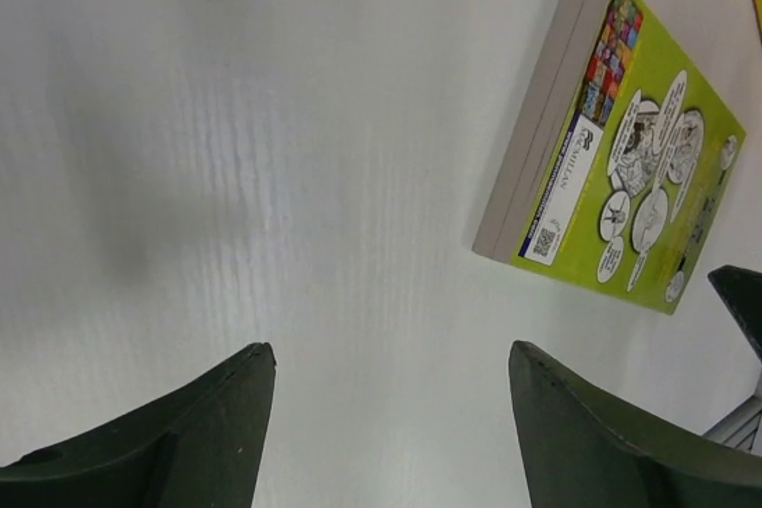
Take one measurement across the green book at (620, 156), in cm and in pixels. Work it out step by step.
True size ≈ 12.8 cm
Opposite edges: (576, 283), (665, 29)
Size in pixels = sqrt((665 - 576)^2 + (283 - 29)^2) = 269 px
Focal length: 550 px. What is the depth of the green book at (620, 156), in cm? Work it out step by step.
Distance from the camera = focal length * true size / size in pixels = 550 * 12.8 / 269 = 26.2 cm
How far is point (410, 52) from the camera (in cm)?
20.1
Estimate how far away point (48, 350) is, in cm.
15.6
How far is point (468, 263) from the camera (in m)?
0.26
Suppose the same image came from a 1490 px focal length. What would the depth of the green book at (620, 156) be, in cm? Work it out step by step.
Distance from the camera = focal length * true size / size in pixels = 1490 * 12.8 / 269 = 70.9 cm
